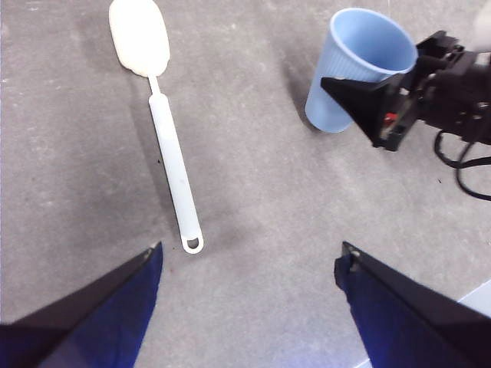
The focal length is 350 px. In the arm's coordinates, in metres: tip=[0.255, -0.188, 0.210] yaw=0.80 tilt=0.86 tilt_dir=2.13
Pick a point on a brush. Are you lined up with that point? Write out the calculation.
Brush: pixel (173, 165)
Spot straight below the gripper: (191, 316)
Gap right in the image ≈ -0.030 m
Gap up in the image ≈ 0.134 m
Image right, in the arm's axes = (cos(yaw), sin(yaw)) = (cos(0.80), sin(0.80)) = (0.697, 0.717)
Image up, in the arm's axes = (-sin(yaw), cos(yaw)) = (-0.717, 0.697)
Move = gap right × image right + gap up × image up = -0.030 × (0.697, 0.717) + 0.134 × (-0.717, 0.697) = (-0.117, 0.072) m
Target = tip + move = (0.255, -0.188) + (-0.117, 0.072) = (0.138, -0.116) m
Length of the move = √((-0.117)² + 0.072²) = 0.137 m
Lined up (within 0.02 m)? 0.137 ≥ 0.02, so no
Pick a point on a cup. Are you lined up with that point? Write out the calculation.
Cup: pixel (360, 61)
Spot straight below the gripper: (191, 316)
Gap right in the image ≈ 0.118 m
Gap up in the image ≈ 0.198 m
Image right, in the arm's axes = (cos(yaw), sin(yaw)) = (cos(0.80), sin(0.80)) = (0.697, 0.717)
Image up, in the arm's axes = (-sin(yaw), cos(yaw)) = (-0.717, 0.697)
Move = gap right × image right + gap up × image up = 0.118 × (0.697, 0.717) + 0.198 × (-0.717, 0.697) = (-0.060, 0.223) m
Target = tip + move = (0.255, -0.188) + (-0.060, 0.223) = (0.195, 0.035) m
Length of the move = √((-0.060)² + 0.223²) = 0.231 m
Lined up (within 0.02 m)? 0.231 ≥ 0.02, so no
